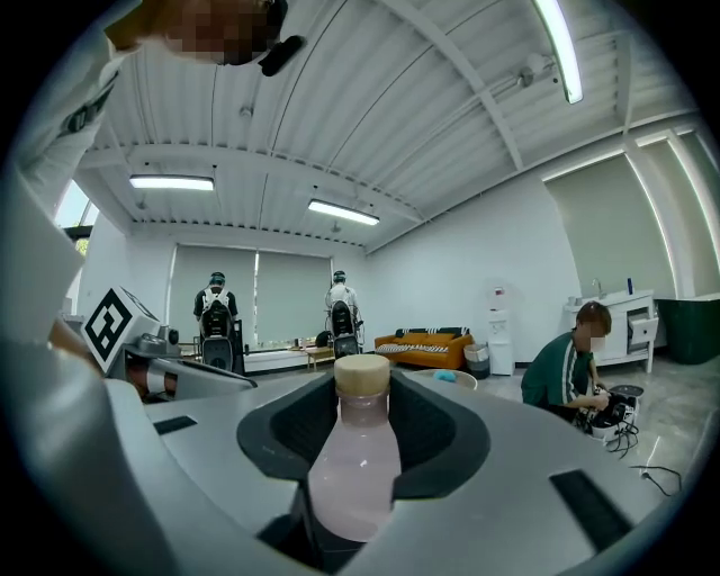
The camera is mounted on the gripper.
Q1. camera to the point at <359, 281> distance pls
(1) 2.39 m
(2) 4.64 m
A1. 2

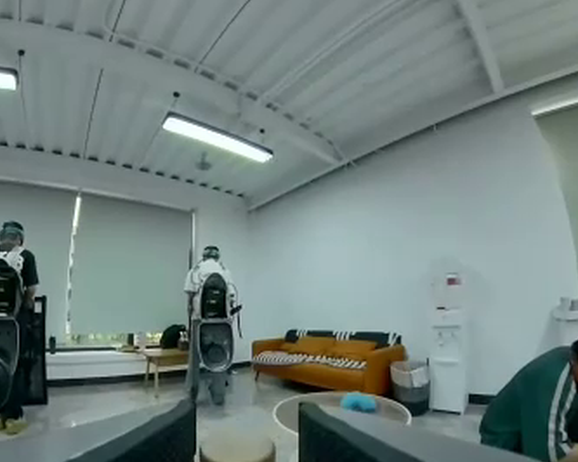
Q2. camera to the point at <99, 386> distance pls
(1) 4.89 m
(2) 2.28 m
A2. 2

